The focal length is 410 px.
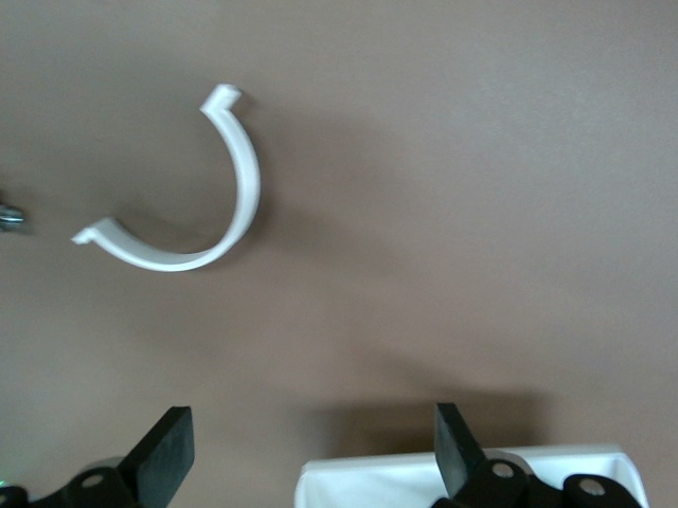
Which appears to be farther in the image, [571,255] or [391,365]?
[391,365]

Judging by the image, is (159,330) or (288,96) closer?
(288,96)

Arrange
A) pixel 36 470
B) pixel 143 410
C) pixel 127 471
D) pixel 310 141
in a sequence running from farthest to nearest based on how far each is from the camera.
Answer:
pixel 36 470 → pixel 143 410 → pixel 310 141 → pixel 127 471

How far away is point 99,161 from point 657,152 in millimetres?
451

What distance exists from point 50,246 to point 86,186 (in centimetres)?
7.6

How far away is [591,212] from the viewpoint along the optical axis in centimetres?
32.7

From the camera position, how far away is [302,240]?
1.180 feet

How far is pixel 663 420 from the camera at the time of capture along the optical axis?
38.7cm

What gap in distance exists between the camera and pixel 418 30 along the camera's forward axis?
0.29m

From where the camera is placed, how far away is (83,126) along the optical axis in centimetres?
34.2

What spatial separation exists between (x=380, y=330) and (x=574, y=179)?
0.21m

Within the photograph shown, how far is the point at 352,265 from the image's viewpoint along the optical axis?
363 mm

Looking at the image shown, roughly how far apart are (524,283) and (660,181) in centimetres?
12.6

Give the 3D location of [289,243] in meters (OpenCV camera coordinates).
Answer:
(-0.046, -0.013, 0.362)

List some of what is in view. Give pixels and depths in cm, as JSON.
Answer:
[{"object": "curved white clip", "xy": [247, 191], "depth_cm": 33.1}]

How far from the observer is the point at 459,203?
0.34 metres

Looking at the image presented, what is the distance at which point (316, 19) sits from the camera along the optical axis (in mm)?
298

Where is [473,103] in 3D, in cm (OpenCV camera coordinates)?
(9.9, -11.7, 30.8)
